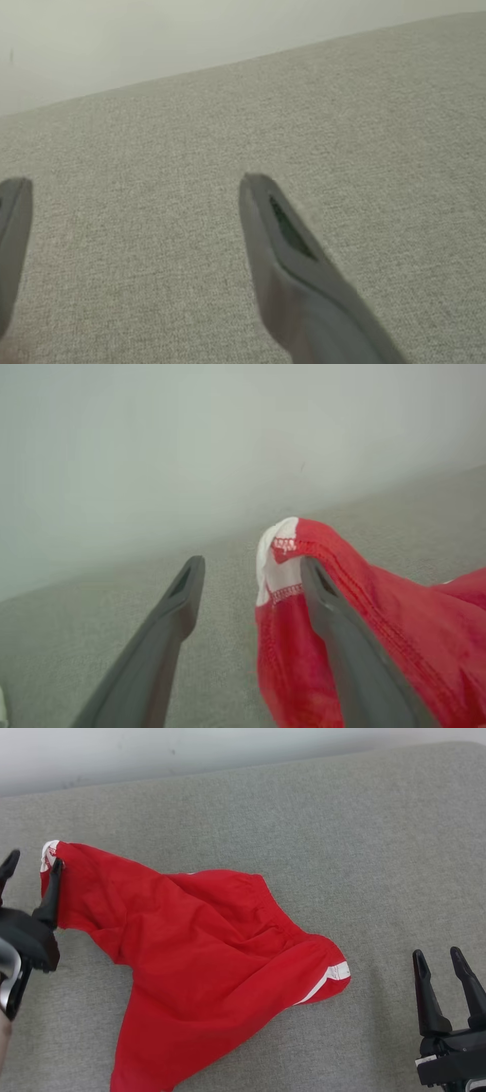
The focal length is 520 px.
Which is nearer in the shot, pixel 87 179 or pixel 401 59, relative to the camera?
pixel 87 179

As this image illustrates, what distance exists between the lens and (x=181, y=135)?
13.21 inches

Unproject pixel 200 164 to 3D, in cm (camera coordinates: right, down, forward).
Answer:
(-2.5, -1.1, 30.4)

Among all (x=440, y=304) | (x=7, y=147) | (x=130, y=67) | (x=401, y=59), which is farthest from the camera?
(x=130, y=67)

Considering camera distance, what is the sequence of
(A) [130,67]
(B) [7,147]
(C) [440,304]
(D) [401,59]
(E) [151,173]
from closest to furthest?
(C) [440,304]
(E) [151,173]
(B) [7,147]
(D) [401,59]
(A) [130,67]

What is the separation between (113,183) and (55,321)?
0.324 feet

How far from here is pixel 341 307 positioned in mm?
82

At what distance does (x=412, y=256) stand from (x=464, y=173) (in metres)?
0.07

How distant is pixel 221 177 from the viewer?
0.953 feet

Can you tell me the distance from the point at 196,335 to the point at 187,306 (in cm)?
1.5

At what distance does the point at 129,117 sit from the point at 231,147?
97 millimetres

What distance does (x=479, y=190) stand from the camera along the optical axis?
26.2cm

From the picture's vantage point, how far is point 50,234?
0.871 feet

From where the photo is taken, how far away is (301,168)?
0.29 meters

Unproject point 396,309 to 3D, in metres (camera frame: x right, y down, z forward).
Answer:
(0.058, 0.049, 0.212)

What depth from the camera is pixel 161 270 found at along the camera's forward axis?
23.8 cm

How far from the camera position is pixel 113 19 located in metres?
0.57

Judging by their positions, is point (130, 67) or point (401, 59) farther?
point (130, 67)

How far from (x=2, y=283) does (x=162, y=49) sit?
0.55 meters

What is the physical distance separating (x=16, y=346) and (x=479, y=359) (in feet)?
0.58

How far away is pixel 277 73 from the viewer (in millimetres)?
408

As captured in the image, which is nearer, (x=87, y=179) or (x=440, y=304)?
(x=440, y=304)

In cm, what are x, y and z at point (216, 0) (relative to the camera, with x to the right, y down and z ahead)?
(-3.1, -20.5, 58.4)
